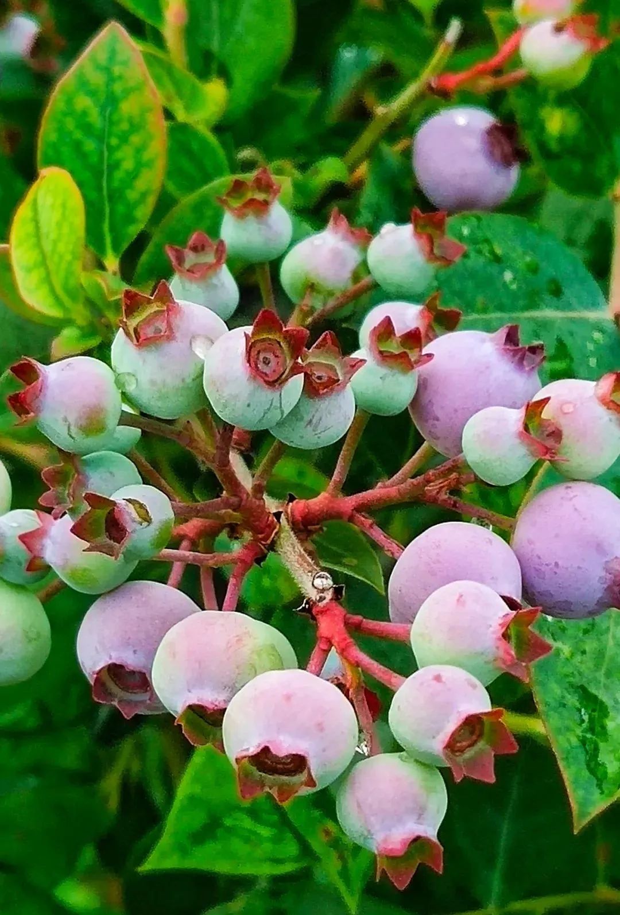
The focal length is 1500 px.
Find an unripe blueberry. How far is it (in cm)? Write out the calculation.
Location: (213, 667)
Edge pixels: (167, 709), (266, 623)
Size in pixels = √((266 − 167)² + (709 − 623)²) = 131 px
Physical size ≈ 1.1 cm
Depth = focal length × physical size ÷ size in pixels = 1500 × 1.1 ÷ 131 = 12.6 cm
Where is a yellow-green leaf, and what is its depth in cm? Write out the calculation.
Location: (108, 139)
Edge pixels: (101, 31), (115, 262)
Size in pixels = √((115 − 101)² + (262 − 31)²) = 231 px
Physical size ≈ 2.9 cm
Depth = focal length × physical size ÷ size in pixels = 1500 × 2.9 ÷ 231 = 18.8 cm
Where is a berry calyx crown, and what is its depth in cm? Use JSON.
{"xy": [274, 349], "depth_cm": 12.7}
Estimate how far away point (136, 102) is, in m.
0.18
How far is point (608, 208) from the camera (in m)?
0.23
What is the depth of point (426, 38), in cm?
23.3
